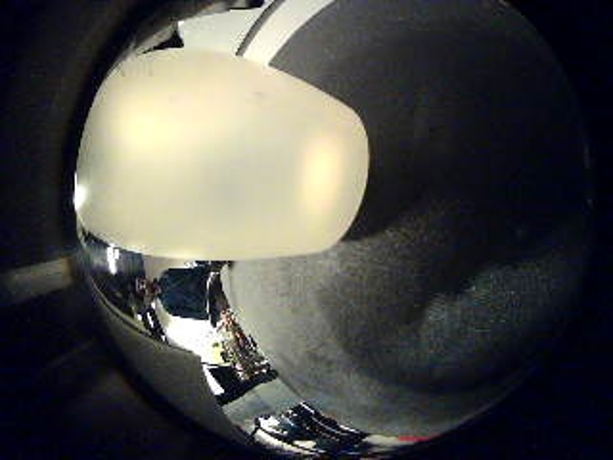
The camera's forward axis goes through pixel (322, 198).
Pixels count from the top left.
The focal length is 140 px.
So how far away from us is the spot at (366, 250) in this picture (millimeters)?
65 millimeters
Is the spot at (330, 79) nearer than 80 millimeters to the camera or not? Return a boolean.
false
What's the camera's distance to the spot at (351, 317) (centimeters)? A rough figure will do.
6 centimeters
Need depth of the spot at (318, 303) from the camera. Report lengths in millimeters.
79 millimeters
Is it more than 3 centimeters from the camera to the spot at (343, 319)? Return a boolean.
true
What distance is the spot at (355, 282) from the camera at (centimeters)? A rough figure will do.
7 centimeters
